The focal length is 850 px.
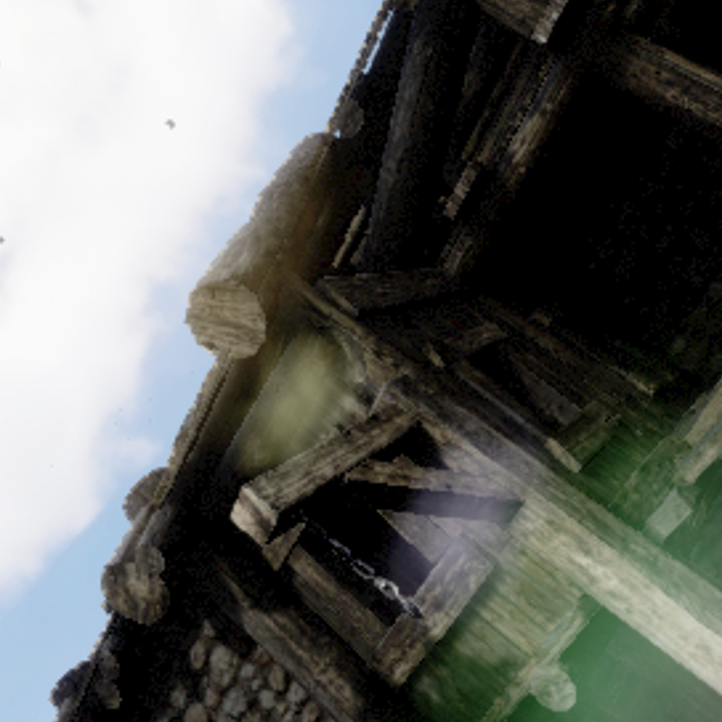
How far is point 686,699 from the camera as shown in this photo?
8163 millimetres

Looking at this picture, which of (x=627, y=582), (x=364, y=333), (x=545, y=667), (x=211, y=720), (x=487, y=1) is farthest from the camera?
(x=487, y=1)

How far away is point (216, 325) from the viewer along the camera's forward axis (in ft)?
18.7

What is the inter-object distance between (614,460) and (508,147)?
3.02m

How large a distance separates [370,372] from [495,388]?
3.44 ft

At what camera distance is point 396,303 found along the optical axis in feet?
22.4

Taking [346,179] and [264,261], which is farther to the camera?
[346,179]

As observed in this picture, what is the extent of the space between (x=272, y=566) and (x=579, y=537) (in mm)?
3239

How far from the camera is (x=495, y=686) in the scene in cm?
577

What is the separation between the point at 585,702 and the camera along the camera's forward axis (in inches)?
283

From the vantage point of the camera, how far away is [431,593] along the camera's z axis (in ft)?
19.1

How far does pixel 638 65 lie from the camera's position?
7.16 m

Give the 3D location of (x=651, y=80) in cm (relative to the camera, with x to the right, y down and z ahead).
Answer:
(235, -223, 712)

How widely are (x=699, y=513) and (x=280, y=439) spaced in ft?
10.2

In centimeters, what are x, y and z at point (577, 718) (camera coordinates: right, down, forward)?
(187, 309, 702)

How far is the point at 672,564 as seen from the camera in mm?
4008

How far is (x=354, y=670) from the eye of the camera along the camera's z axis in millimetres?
6237

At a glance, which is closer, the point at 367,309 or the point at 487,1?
the point at 367,309

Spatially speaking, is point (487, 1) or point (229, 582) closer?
point (229, 582)

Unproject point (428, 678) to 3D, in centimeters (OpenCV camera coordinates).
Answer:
(50, 235, 605)

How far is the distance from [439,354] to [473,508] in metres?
2.43

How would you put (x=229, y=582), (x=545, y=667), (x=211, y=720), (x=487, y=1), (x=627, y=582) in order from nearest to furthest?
(x=627, y=582) < (x=545, y=667) < (x=229, y=582) < (x=211, y=720) < (x=487, y=1)

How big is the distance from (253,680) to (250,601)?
2.71 ft
